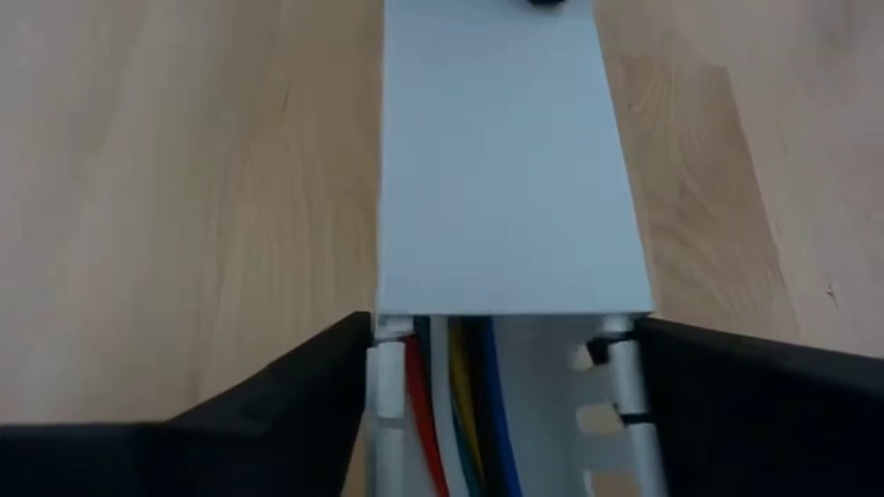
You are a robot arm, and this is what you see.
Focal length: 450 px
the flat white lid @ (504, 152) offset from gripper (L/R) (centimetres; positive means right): 0.3
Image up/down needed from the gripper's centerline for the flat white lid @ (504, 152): up
